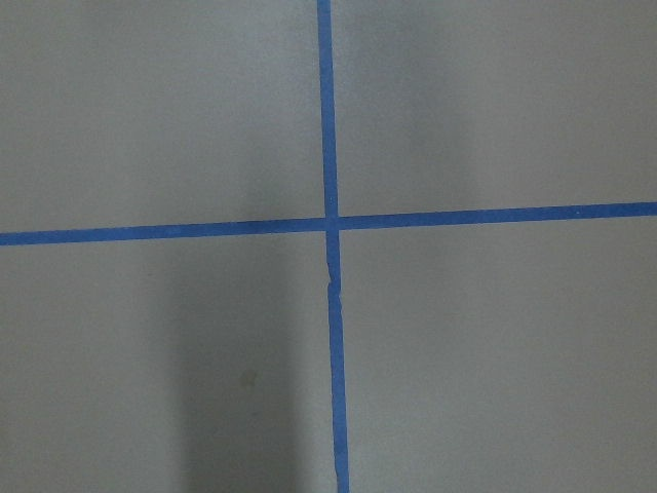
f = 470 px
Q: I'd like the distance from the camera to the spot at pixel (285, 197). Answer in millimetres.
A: roughly 359 mm
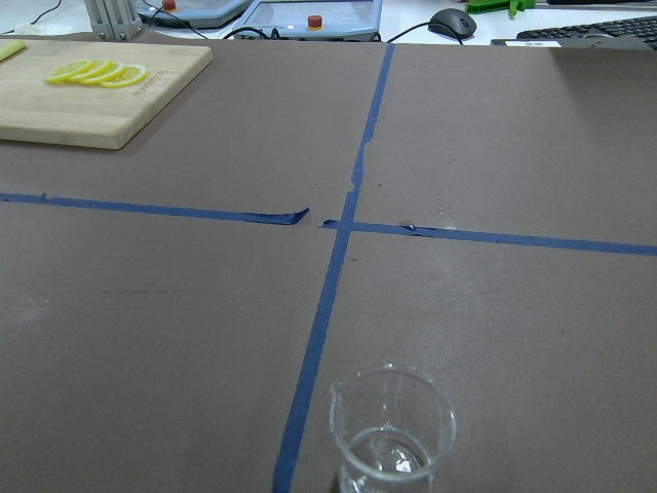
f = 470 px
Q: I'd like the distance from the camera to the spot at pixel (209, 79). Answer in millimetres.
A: roughly 588 mm
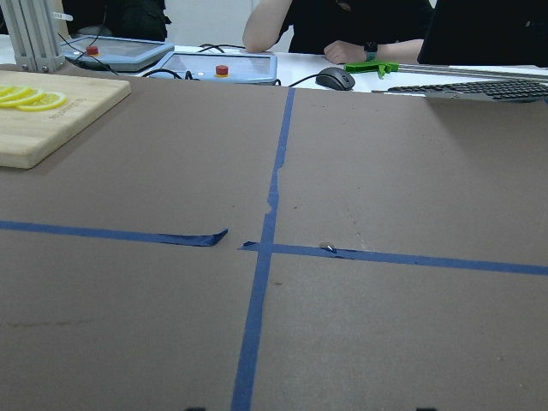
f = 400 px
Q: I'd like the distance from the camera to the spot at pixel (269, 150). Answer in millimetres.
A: roughly 445 mm
